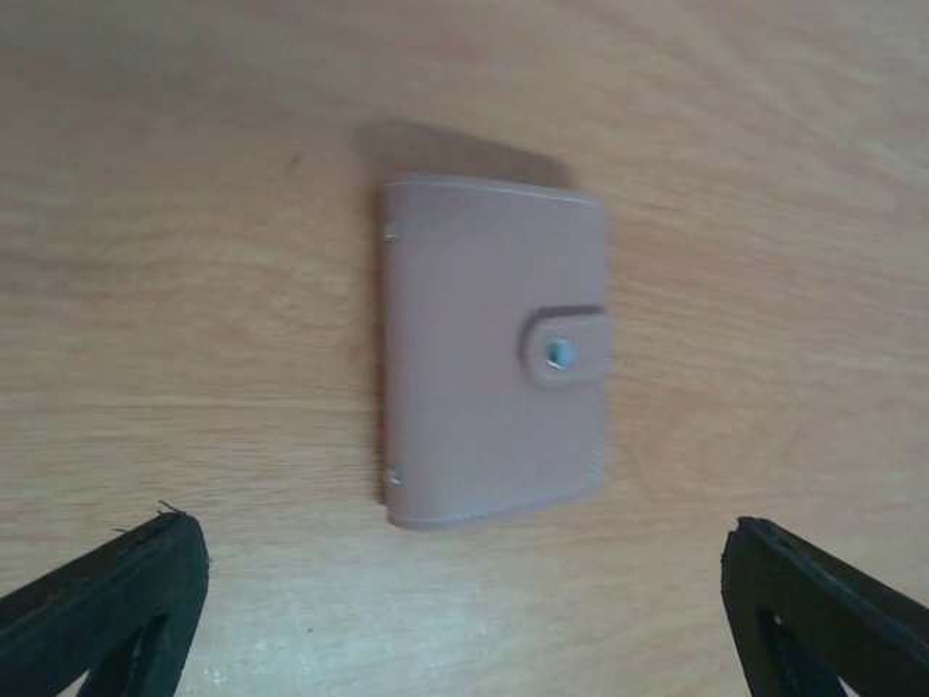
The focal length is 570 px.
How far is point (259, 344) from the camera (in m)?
0.162
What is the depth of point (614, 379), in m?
0.225
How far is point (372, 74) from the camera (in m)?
0.169
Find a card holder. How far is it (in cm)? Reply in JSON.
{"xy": [498, 289], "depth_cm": 17.3}
